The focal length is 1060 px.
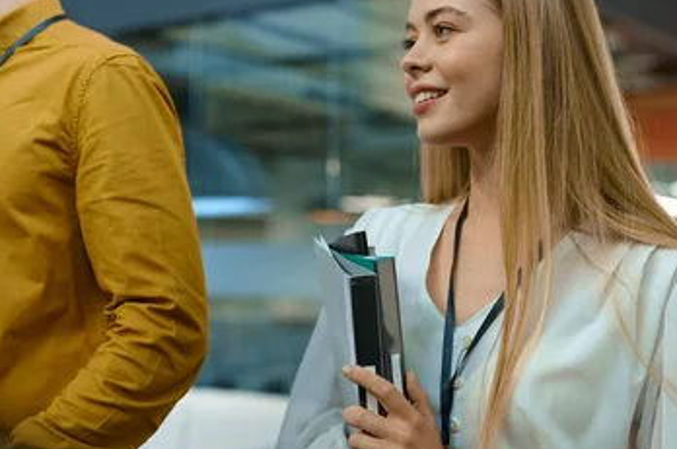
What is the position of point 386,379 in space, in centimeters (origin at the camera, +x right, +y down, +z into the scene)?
(5, 15, 102)

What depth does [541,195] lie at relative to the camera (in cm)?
114

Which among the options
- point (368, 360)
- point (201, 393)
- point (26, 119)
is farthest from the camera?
point (201, 393)

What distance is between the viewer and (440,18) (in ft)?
3.87

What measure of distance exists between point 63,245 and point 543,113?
1.84ft

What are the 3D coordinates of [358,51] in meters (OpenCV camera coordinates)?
(0.09, -0.74, 4.51)

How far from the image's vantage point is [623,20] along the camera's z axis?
474cm

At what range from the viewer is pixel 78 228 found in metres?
1.23

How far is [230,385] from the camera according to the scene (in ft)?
16.0

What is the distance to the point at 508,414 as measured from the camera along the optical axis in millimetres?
1087

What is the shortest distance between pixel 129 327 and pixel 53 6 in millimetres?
469

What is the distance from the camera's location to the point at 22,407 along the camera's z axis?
1.19 metres

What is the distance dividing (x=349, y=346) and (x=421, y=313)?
0.66 feet

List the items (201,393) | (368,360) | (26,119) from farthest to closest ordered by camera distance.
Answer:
(201,393)
(26,119)
(368,360)

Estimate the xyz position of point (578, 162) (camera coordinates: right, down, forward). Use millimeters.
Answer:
(262, -68, 1170)

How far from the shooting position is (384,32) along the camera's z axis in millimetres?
4393

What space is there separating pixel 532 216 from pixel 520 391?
0.19 m

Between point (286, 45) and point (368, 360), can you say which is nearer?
point (368, 360)

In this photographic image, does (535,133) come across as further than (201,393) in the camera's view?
No

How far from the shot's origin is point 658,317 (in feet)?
3.57

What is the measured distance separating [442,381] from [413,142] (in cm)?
319

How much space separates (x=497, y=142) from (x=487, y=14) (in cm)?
15
